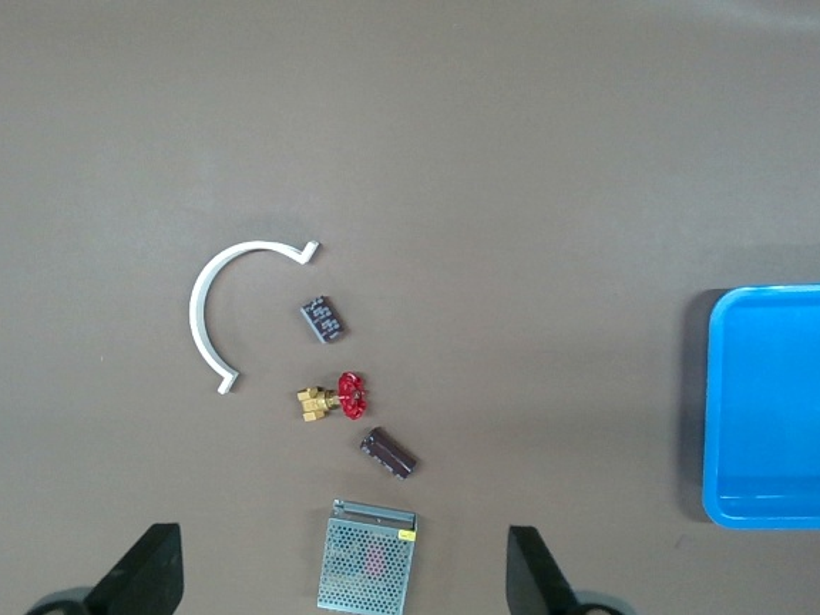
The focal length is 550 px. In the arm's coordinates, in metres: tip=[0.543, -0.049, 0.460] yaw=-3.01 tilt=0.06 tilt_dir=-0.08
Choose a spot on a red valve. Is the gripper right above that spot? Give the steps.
Red valve: at (350, 390)
Spot straight below the gripper: (393, 370)
Gap right in the image ~ -0.045 m
Gap up in the image ~ -0.016 m
Image right, in the arm's axes = (cos(yaw), sin(yaw)) = (cos(-3.01), sin(-3.01)) = (-0.991, -0.131)
Image up, in the arm's axes = (-sin(yaw), cos(yaw)) = (0.131, -0.991)
Move = gap right * image right + gap up * image up = -0.045 * (-0.991, -0.131) + (-0.016) * (0.131, -0.991) = (0.042, 0.022) m
Target = tip + move = (0.543, -0.049) + (0.042, 0.022) = (0.585, -0.027) m
Distance to move = sqrt(0.042**2 + 0.022**2) = 0.047 m
Lined up (within 0.02 m)? 0.047 >= 0.02, so no
